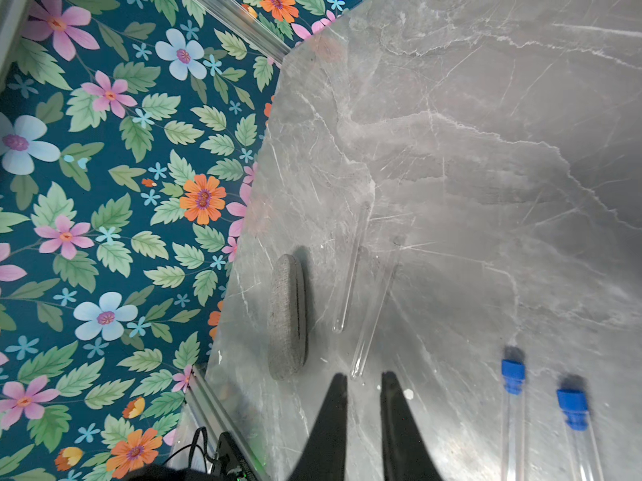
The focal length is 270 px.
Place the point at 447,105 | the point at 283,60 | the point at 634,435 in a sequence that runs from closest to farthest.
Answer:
the point at 634,435
the point at 447,105
the point at 283,60

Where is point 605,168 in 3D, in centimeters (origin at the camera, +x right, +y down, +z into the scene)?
(20.8, -4.9, 16.8)

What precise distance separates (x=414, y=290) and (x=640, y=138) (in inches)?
8.04

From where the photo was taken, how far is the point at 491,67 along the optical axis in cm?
25.0

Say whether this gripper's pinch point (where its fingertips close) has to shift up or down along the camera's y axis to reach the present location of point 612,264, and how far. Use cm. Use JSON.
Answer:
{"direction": "up", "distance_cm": 3.3}

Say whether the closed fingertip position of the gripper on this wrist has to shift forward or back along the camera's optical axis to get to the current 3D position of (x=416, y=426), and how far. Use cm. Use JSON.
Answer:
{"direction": "back", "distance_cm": 2.9}

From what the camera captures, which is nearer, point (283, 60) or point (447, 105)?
point (447, 105)

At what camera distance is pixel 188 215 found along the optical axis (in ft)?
2.140

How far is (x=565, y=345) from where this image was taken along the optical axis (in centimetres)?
17.0

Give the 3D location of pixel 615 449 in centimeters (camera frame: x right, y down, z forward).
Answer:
(18.1, 12.1, 14.4)

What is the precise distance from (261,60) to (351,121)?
1.378 ft

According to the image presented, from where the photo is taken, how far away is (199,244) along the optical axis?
672 mm

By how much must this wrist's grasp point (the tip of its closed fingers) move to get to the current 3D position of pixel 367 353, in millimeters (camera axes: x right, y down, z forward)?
(41, 70, 208)

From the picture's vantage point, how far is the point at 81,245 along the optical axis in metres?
0.560

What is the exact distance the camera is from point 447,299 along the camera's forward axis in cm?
24.4

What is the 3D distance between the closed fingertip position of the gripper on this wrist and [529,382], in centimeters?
17.5

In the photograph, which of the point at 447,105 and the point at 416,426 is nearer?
the point at 416,426

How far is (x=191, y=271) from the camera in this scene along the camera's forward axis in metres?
0.669

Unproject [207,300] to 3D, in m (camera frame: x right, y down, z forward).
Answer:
(-0.265, 0.132, 0.694)

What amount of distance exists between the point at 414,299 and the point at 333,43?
47.1 centimetres

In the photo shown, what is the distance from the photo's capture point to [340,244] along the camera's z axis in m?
0.374

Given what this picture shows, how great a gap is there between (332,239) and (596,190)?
0.939 feet

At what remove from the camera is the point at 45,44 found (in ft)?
1.612

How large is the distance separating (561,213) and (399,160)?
6.99 inches

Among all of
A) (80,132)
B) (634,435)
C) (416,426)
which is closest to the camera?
(416,426)

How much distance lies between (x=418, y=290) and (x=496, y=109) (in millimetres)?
184

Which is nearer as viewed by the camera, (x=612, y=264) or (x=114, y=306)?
(x=612, y=264)
